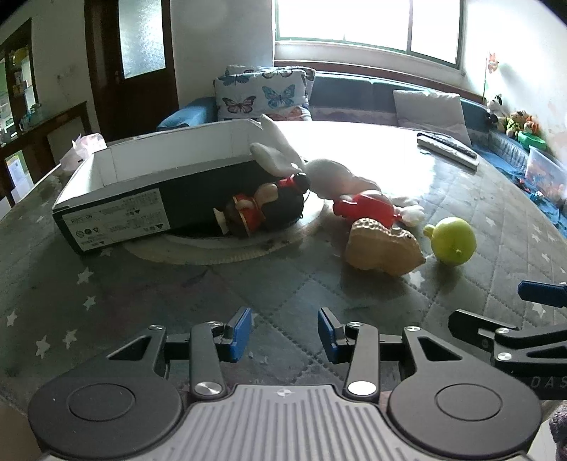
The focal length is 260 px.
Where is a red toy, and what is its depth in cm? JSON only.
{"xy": [369, 206], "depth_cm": 24.0}
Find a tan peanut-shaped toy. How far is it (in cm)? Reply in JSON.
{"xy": [385, 246], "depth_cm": 21.1}
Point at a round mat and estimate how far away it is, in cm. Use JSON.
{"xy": [227, 245], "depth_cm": 26.4}
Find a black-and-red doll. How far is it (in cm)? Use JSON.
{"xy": [273, 207], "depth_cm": 25.1}
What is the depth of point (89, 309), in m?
0.196
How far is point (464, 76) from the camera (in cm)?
190.8
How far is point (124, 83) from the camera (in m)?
1.728
